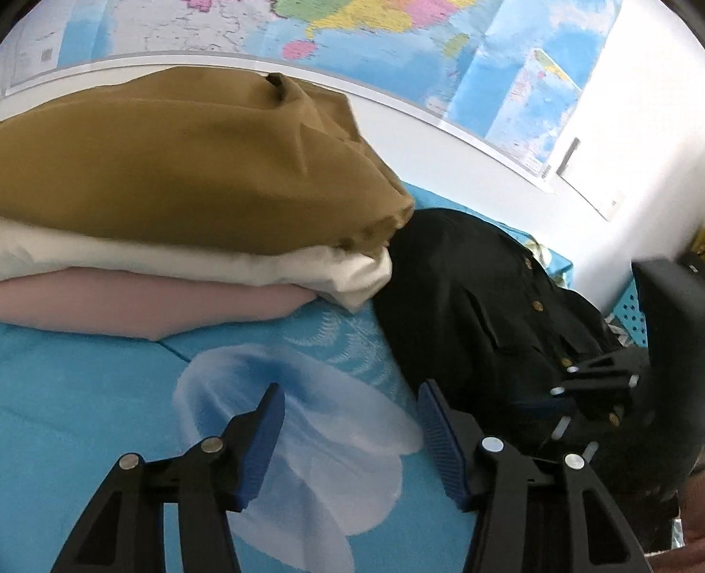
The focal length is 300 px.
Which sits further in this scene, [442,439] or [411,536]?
[411,536]

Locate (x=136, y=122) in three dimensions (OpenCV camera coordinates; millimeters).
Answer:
(-80, -64, 76)

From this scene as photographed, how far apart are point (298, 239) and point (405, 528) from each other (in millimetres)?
146

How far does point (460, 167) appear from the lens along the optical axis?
0.371m

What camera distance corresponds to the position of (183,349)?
0.134 m

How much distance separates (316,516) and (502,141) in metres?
0.457

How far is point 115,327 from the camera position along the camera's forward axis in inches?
4.39

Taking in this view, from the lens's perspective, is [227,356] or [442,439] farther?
[227,356]

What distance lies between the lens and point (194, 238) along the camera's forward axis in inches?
4.29

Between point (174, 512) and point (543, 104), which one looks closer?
point (174, 512)

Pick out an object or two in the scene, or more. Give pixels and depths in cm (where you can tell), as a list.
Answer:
- brown garment [181,165]: 8.8 cm
- blue bedsheet [84,391]
- map [349,11]
- black button-up shirt [470,295]: 21.3 cm

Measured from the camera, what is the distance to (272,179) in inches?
4.27

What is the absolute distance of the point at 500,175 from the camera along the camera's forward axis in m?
0.385

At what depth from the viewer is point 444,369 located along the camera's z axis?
0.170 m

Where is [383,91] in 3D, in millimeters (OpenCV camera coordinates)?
(35, -228, 289)

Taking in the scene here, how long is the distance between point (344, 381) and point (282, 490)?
71 mm

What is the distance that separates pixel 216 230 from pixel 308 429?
0.330 feet

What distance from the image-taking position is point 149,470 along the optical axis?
67mm
